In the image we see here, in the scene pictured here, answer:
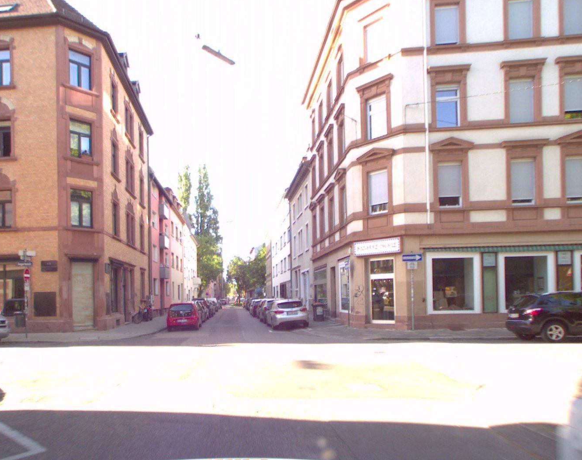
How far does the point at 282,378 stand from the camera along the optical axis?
760cm

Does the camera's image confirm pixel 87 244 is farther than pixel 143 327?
No

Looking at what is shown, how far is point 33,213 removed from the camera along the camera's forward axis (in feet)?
59.3

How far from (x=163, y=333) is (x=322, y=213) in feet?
42.7

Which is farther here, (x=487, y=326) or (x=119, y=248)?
(x=119, y=248)

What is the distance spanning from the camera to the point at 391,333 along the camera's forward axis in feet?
55.9

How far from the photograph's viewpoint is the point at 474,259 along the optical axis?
61.8 ft

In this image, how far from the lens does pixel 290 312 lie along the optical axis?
20.5 meters

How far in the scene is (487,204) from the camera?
1912 centimetres

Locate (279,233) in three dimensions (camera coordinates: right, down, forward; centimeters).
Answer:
(-157, 43, 5141)

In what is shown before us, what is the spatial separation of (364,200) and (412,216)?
90.7 inches

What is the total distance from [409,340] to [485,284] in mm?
5098

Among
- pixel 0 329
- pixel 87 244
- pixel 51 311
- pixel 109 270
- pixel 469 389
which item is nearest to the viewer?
pixel 469 389

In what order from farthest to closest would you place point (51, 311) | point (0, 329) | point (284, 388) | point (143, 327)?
point (143, 327)
point (51, 311)
point (0, 329)
point (284, 388)

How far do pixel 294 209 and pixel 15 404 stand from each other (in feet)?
114

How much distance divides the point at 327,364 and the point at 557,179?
581 inches

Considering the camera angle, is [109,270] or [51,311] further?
[109,270]

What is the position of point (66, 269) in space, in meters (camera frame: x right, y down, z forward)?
(-10.25, 1.70, 18.13)

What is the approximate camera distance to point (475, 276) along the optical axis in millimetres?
18637

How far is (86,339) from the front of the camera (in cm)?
1609

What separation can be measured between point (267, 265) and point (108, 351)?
58.1m

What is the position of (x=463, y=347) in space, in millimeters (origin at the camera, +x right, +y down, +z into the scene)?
(4742, 3297, 12357)

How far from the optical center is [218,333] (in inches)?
732
